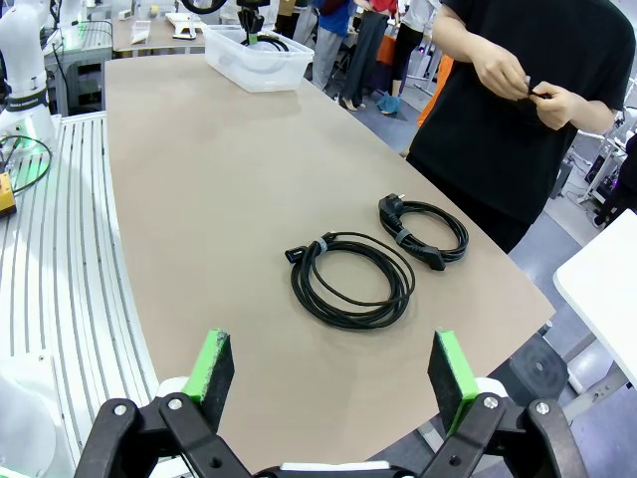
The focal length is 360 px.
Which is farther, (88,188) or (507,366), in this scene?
(507,366)

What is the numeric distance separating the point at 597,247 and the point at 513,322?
0.551 m

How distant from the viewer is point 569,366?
166.3 centimetres

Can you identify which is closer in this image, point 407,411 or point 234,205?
point 407,411

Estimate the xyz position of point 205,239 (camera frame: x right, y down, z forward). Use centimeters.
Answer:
(-15.1, -1.0, 45.8)

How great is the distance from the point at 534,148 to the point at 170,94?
84.0 centimetres

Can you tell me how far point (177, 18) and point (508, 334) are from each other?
2595 mm

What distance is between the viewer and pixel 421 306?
18.36 inches

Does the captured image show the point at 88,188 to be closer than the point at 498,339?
No

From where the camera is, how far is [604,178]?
131.92 inches

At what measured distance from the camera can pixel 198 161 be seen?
1.910ft

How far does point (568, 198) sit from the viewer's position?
11.605 ft

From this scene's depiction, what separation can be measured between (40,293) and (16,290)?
0.177 ft

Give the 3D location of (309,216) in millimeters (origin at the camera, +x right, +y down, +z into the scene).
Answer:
(-17, -47, 545)

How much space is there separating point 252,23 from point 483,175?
27.82 inches

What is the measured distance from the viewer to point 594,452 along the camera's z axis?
1247mm

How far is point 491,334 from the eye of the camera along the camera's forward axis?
0.458m

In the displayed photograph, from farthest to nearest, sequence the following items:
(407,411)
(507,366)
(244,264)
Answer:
(507,366) > (244,264) > (407,411)

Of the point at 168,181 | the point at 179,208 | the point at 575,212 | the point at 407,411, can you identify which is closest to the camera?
the point at 407,411

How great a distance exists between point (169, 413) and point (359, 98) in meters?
3.754

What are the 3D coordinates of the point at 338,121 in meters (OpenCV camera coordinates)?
(0.045, -0.305, 0.842)

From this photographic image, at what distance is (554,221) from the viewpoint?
2943 mm

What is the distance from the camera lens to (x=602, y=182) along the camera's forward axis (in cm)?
339.3
